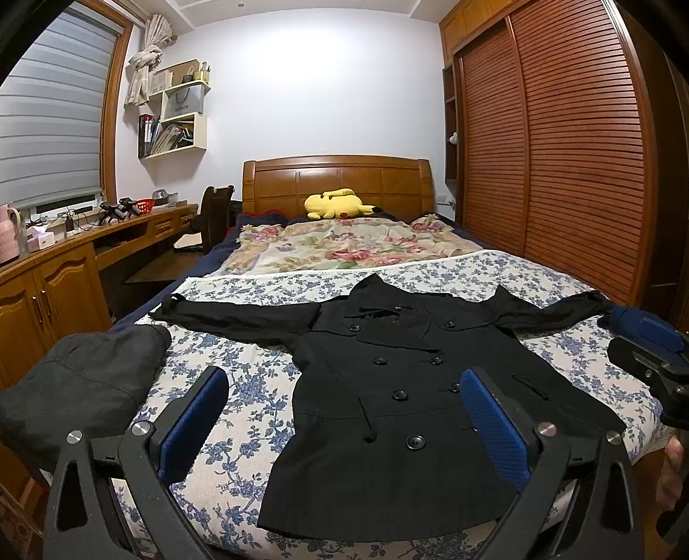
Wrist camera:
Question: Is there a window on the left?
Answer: Yes, with a blind

Question: How far is the blue-flowered bedspread located at (242, 382) from me, looking through this camera, in inches?
Answer: 16.5 inches

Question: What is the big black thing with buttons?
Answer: A coat

Question: Between the yellow plush toy located at (337, 205) and the blue-flowered bedspread located at (242, 382), how far is it, in inches?
Answer: 60.3 inches

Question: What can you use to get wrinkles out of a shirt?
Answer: An iron or a steamer

Question: what is distance between the slatted wardrobe located at (554, 147) and the black double-breasted coat located at (396, 373)
[inches]
Answer: 44.6 inches

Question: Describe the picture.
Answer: A black coat is spread out on a flower-patterned bed in a bedroom with wooden furniture, with gripper jaws in the foreground.

